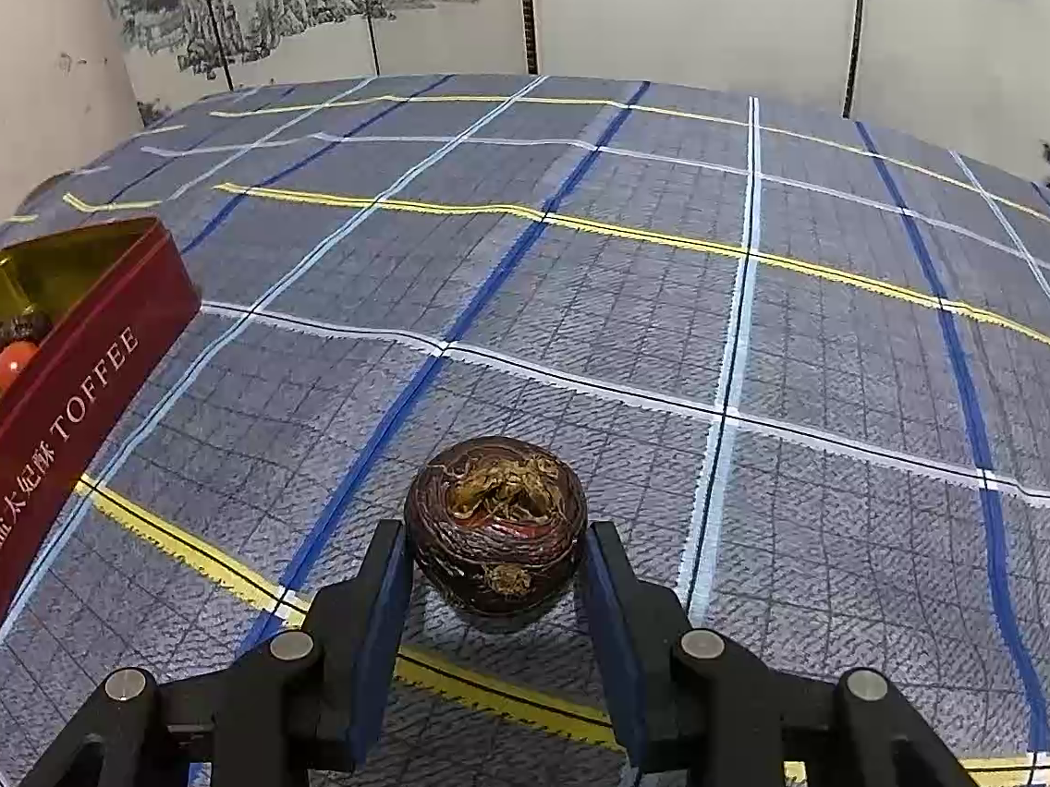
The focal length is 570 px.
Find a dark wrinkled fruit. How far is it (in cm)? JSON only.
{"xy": [496, 509], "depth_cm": 11.0}
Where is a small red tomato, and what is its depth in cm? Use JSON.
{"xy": [8, 363], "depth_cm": 20.2}
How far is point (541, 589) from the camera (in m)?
0.11
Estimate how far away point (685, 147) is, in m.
0.35
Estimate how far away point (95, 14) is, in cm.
118.5
